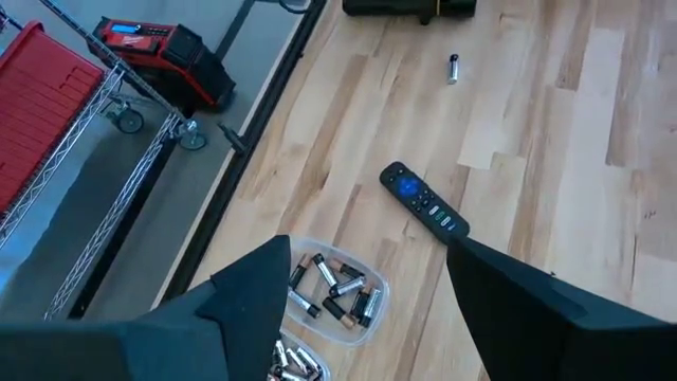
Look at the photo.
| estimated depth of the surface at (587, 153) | 44.6cm |
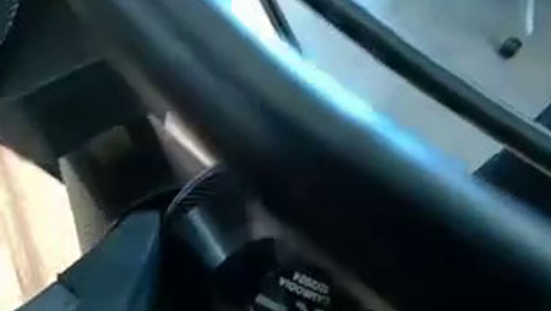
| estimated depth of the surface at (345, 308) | 9.7cm |
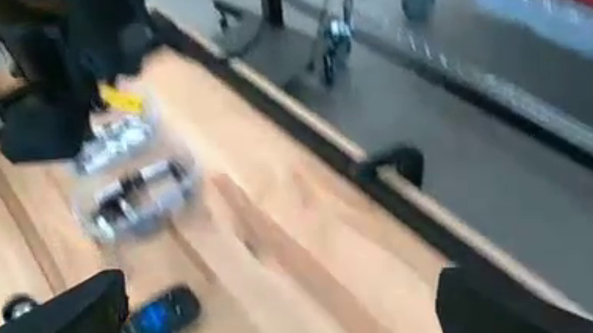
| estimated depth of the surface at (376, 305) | 48.0cm |
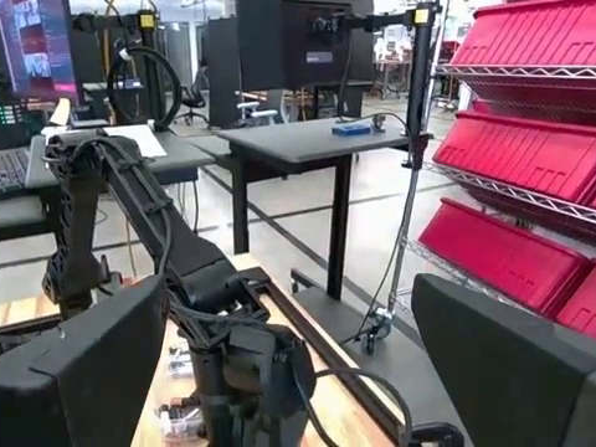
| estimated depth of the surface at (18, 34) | 121.3cm |
